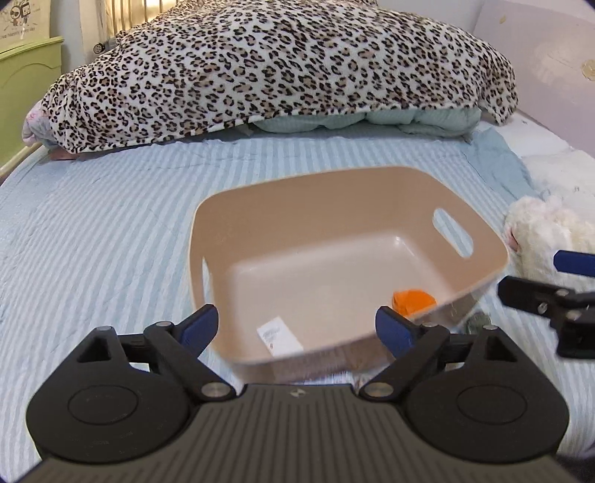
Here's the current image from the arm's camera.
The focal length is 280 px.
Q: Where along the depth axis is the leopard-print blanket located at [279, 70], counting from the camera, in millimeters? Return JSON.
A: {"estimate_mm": 532}
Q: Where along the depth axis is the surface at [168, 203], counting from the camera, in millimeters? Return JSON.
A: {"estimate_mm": 448}
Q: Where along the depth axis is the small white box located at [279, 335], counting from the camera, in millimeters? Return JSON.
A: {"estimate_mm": 291}
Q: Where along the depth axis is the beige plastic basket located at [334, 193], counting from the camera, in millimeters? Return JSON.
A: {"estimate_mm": 341}
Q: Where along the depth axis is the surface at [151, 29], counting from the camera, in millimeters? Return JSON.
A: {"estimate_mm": 527}
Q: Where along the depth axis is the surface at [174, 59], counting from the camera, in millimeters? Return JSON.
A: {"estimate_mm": 518}
